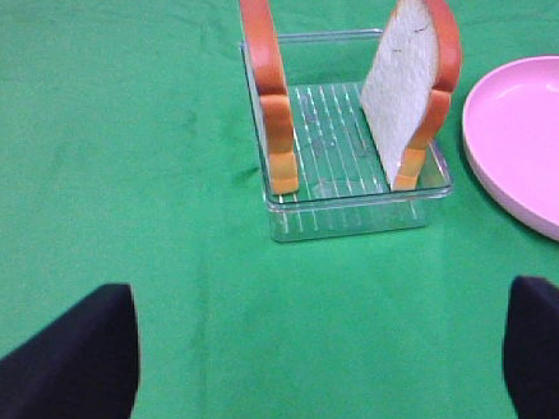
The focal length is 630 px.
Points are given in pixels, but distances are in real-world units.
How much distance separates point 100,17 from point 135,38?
0.050 meters

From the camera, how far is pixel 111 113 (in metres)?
0.536

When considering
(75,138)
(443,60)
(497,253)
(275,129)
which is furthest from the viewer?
(75,138)

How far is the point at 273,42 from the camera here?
15.66 inches

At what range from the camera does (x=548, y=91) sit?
0.557m

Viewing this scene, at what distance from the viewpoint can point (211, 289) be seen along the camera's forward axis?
1.419 ft

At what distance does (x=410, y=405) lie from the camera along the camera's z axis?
0.387 meters

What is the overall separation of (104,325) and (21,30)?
0.571 metres

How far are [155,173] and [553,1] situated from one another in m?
0.478

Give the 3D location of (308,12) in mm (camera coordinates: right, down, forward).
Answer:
(29, -204, 638)

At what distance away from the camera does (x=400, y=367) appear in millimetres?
401

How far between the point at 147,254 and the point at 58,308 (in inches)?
2.54

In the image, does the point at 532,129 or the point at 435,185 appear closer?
the point at 435,185

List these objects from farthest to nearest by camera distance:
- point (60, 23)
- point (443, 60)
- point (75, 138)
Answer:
point (60, 23), point (75, 138), point (443, 60)

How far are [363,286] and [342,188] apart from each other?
8.8 cm

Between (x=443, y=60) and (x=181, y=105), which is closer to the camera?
(x=443, y=60)

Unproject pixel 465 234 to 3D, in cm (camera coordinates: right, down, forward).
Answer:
(13.9, 1.9, 46.6)

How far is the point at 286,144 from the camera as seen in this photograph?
0.441 meters

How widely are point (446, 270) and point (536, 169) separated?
0.430 ft

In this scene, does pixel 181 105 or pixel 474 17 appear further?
pixel 474 17

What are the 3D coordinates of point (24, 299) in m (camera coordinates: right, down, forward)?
(-0.162, 0.057, 0.424)

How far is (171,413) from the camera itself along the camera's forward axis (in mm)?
381

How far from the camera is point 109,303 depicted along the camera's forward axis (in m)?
0.109
